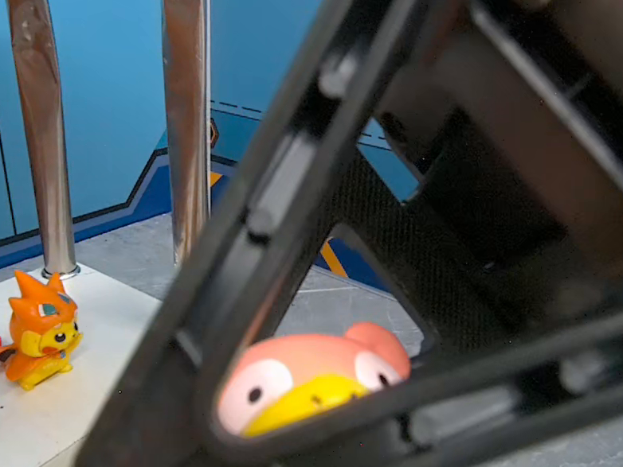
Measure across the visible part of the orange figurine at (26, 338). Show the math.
Real span ≈ 6.4 cm
Opposite edges: (21, 387), (33, 277)
Span in the image = √((33 - 21)² + (387 - 277)²) = 111 px
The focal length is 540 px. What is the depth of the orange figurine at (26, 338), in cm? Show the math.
Distance = focal length · real span / span in the image = 540 · 6.4 / 111 = 31.1 cm
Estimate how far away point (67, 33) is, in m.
0.646
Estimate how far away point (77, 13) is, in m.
0.649
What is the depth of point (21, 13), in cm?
39.1
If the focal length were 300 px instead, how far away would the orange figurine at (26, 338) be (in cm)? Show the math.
Distance = focal length · real span / span in the image = 300 · 6.4 / 111 = 17.3 cm
